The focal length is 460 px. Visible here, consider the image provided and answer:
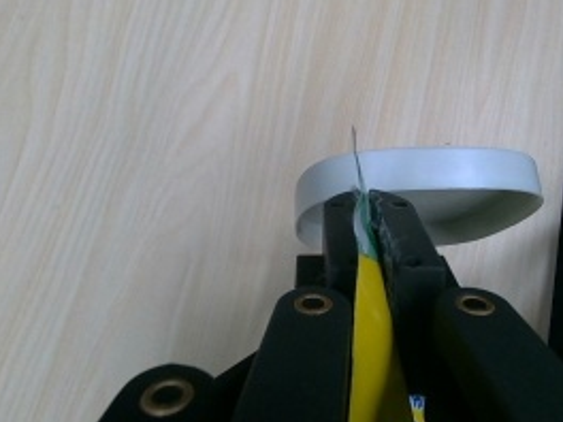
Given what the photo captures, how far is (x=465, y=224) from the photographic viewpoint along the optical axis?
170 mm

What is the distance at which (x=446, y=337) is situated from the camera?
0.217ft

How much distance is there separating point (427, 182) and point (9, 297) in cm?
27.2

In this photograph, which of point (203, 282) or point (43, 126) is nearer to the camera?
point (203, 282)

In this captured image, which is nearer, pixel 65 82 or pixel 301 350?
pixel 301 350

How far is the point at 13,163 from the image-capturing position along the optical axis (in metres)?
0.31

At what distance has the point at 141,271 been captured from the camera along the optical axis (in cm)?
29.3

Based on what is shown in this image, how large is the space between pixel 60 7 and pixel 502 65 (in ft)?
1.03

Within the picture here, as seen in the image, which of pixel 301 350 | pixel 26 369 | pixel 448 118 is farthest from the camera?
pixel 448 118

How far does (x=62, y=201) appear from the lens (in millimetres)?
303

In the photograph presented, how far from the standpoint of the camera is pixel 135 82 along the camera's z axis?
0.32 m

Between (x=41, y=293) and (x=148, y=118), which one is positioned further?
(x=148, y=118)

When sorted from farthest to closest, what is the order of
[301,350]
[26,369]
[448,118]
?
[448,118]
[26,369]
[301,350]

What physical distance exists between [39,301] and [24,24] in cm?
18.9

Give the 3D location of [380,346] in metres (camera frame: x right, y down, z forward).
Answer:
(0.017, 0.023, 0.078)

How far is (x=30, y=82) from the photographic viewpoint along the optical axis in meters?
0.32

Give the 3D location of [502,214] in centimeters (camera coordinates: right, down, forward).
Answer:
(7.6, 0.1, 15.2)

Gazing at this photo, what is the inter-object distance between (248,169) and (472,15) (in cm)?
20.0

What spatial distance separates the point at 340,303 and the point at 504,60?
0.31 metres

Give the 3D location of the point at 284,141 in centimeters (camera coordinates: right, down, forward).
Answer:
(0.3, -4.6, 30.8)

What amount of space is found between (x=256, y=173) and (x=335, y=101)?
0.07 metres

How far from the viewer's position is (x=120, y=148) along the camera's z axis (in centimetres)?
31.0

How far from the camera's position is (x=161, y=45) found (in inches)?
12.76
